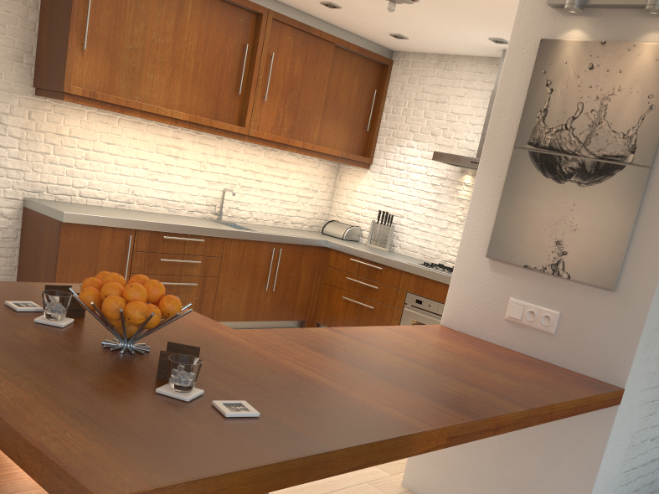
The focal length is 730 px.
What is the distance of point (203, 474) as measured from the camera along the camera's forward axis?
1443 millimetres

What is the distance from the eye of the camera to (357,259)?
6971mm

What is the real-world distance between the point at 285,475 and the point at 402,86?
632 cm

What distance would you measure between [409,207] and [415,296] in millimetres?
1202

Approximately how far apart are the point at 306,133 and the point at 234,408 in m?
5.36

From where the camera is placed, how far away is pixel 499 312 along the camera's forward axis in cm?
353

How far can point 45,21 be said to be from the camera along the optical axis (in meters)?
5.46

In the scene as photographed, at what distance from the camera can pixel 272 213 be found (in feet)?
24.6

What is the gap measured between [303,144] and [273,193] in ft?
2.31

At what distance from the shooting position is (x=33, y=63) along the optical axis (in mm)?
5549

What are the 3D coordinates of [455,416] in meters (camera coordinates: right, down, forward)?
(0.39, 0.52, 2.19)

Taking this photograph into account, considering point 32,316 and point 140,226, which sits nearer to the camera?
point 32,316

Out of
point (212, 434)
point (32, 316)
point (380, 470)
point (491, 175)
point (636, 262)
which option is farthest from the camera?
point (380, 470)

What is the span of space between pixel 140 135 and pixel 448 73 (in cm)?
290

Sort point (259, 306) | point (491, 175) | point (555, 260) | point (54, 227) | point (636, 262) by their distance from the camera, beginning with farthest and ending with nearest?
point (259, 306) > point (54, 227) > point (491, 175) > point (555, 260) > point (636, 262)

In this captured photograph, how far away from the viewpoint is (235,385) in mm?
2072

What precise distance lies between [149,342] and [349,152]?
17.7ft

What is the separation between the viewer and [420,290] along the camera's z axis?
6454mm

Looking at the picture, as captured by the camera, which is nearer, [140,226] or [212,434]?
[212,434]

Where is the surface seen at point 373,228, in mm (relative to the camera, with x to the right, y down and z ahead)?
(451, -173, 7516)

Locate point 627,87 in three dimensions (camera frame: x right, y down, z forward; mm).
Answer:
(1250, -658, 3189)

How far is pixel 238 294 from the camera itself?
21.6 feet
